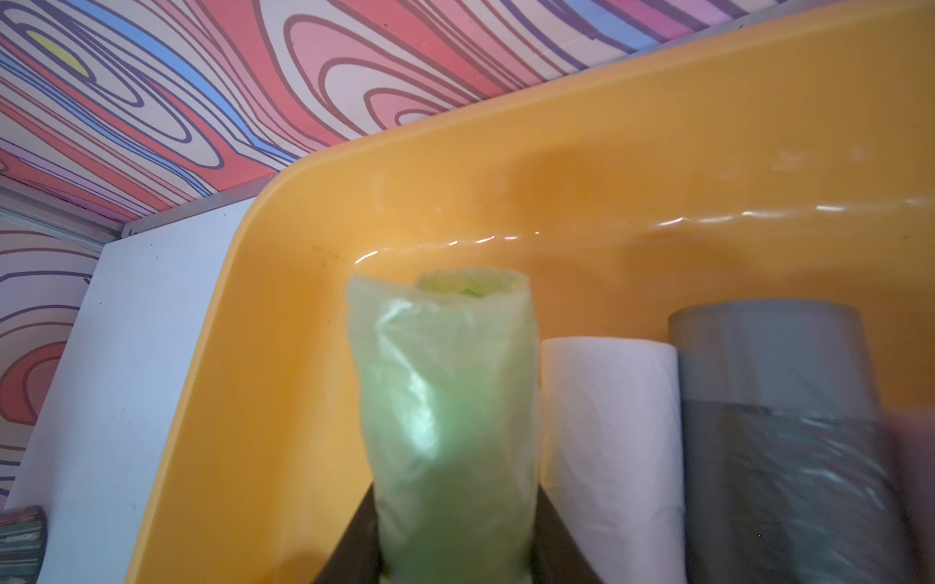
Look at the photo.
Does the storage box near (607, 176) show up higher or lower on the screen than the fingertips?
In the 2D image, the storage box near (607, 176) appears higher than the fingertips.
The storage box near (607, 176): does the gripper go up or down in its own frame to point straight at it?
Move the gripper up.
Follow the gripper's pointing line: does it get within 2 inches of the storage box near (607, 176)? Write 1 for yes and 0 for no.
0
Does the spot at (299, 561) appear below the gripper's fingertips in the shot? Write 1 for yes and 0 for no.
1.
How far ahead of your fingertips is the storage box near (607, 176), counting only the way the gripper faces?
Close to 82 millimetres.
